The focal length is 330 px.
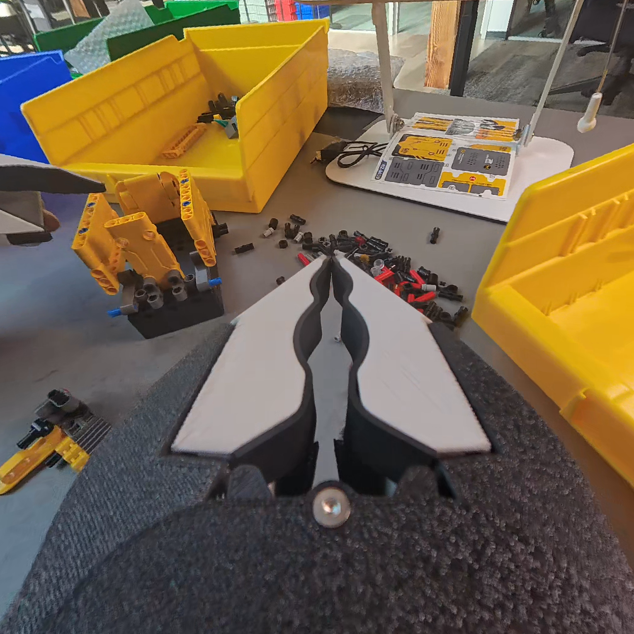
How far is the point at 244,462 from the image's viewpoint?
0.066m

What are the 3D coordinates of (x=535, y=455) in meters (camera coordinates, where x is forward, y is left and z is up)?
(0.063, -0.041, -0.025)

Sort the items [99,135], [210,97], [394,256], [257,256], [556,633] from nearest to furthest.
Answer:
[556,633] → [394,256] → [257,256] → [99,135] → [210,97]

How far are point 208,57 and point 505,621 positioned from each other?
0.613 metres

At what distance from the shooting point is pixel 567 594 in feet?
0.146

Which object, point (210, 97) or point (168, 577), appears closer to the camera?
point (168, 577)

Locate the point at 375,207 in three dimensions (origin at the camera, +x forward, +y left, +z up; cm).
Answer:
(30.6, -5.7, 10.6)

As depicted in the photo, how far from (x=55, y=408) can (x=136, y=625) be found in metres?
0.199

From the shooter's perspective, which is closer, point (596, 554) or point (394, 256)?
point (596, 554)

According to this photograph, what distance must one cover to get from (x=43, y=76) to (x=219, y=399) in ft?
1.816

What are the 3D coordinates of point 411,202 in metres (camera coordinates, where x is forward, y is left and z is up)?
(0.303, -0.091, 0.110)

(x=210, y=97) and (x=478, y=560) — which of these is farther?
(x=210, y=97)

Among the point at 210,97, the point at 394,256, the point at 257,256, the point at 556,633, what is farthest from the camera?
the point at 210,97

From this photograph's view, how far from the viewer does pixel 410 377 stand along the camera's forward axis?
79mm

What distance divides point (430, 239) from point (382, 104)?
0.282m

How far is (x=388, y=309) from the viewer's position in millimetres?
100

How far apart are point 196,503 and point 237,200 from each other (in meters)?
0.276

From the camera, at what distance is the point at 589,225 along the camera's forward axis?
0.532ft

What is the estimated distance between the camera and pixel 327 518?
5.4 centimetres

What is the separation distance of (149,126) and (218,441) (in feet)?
1.544

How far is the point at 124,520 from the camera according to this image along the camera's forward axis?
0.191ft

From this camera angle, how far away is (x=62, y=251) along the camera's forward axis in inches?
12.83

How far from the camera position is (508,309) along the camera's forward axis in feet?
0.521
